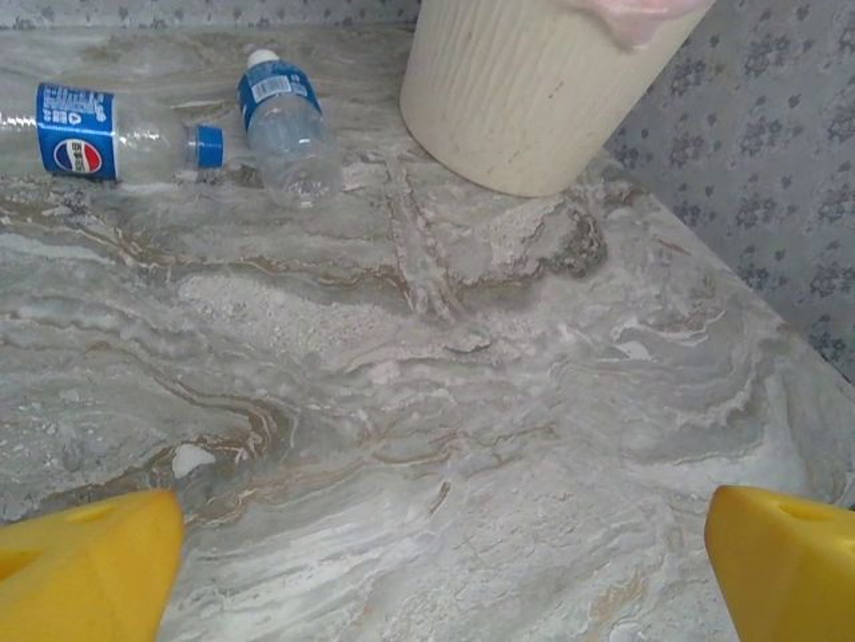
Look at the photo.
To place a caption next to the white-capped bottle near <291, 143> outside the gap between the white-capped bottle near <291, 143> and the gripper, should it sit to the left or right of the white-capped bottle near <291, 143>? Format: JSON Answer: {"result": "left"}
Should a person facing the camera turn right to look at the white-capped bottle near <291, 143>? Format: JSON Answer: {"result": "yes"}
